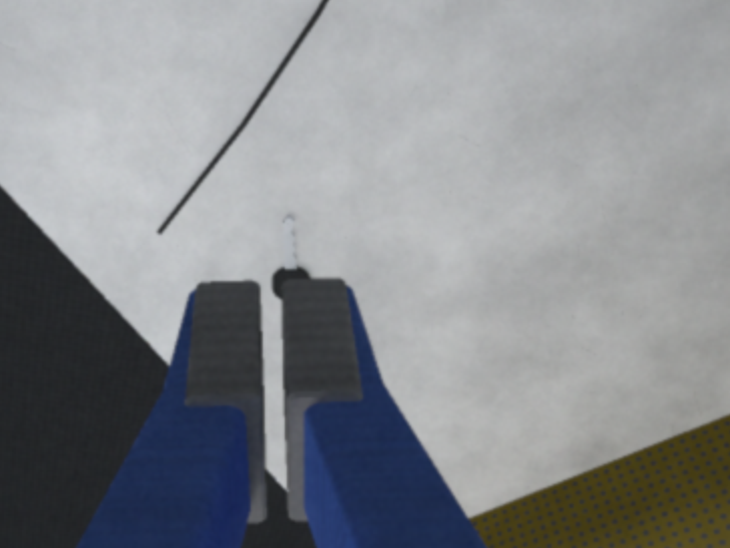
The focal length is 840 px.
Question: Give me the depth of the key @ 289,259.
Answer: about 45.7 cm

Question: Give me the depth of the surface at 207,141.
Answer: about 41.4 cm

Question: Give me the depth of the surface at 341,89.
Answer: about 40.4 cm

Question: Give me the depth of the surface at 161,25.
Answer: about 37.7 cm

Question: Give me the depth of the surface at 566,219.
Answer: about 46.1 cm

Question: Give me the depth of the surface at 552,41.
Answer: about 40.1 cm

